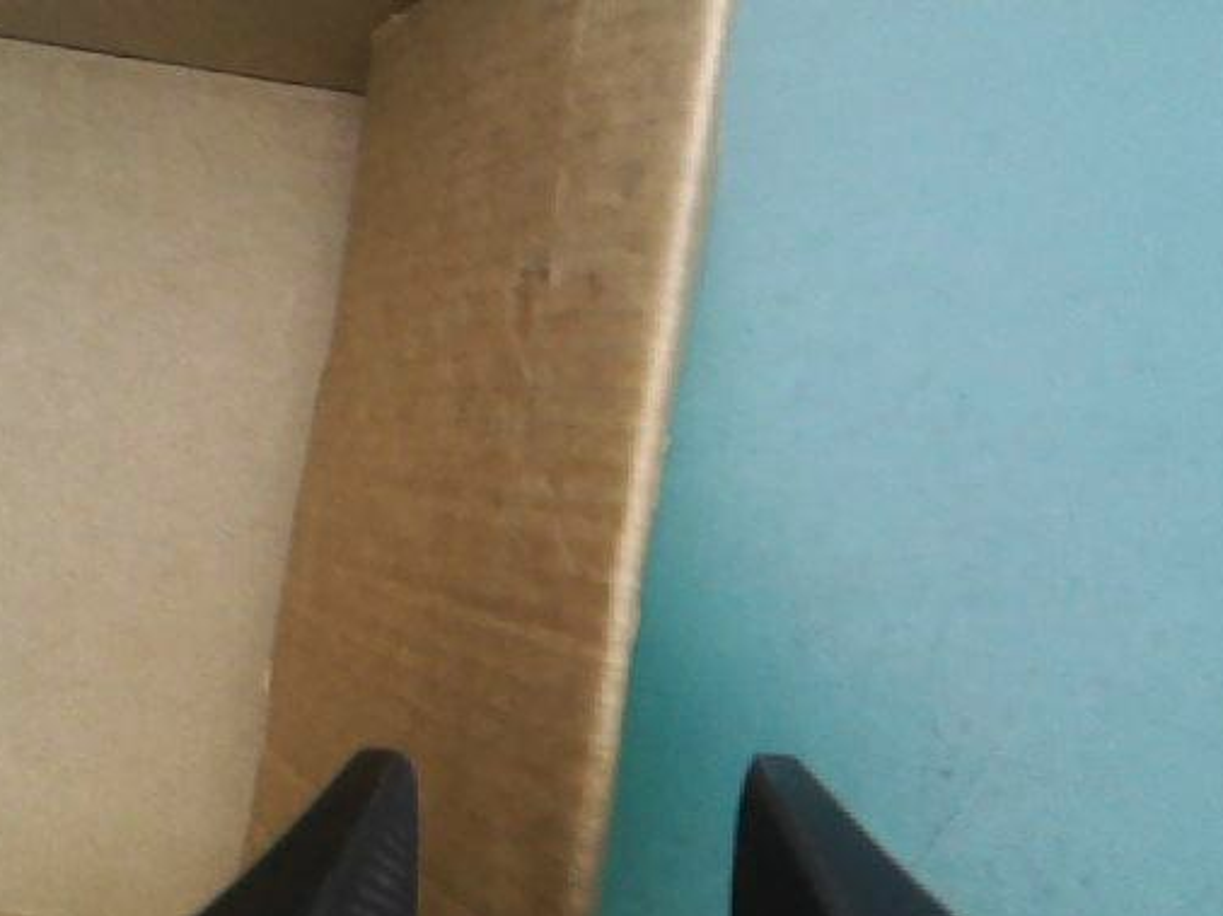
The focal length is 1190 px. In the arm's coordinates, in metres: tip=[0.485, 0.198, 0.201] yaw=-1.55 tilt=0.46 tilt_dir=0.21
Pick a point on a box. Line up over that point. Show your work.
Box: pixel (233, 392)
Where the gripper would land: (619, 741)
Offset right in the image: about -0.078 m
Offset up in the image: about 0.068 m
Image right, in the arm's axes = (cos(yaw), sin(yaw)) = (cos(-1.55), sin(-1.55)) = (0.021, -1.000)
Image up, in the arm's axes = (-sin(yaw), cos(yaw)) = (1.000, 0.021)
Move = offset right * image right + offset up * image up = -0.078 * (0.021, -1.000) + 0.068 * (1.000, 0.021) = (0.066, 0.079) m
New position = tip + move = (0.485, 0.198) + (0.066, 0.079) = (0.551, 0.277) m
Distance to move = sqrt(0.066^2 + 0.079^2) = 0.103 m
Lined up before moving (within 0.02 m)? 0.103 >= 0.02, so no
